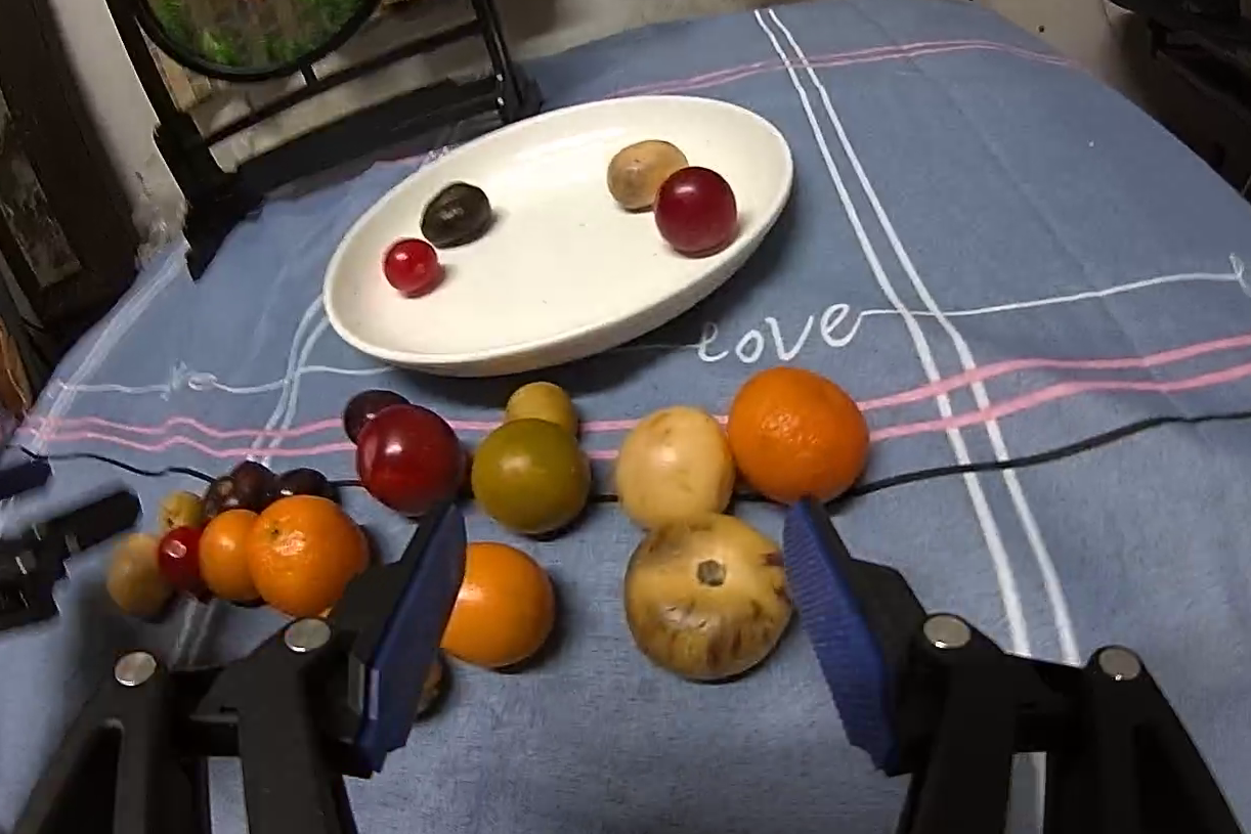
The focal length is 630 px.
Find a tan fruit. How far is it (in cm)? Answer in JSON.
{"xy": [674, 474], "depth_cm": 17.4}
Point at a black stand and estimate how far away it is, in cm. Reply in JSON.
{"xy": [218, 196], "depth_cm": 52.8}
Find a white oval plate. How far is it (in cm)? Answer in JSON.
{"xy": [571, 275], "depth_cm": 30.9}
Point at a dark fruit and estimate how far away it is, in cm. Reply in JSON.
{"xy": [412, 459], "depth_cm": 20.7}
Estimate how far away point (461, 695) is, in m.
0.17
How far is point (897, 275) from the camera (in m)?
0.25
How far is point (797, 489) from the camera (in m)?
0.17
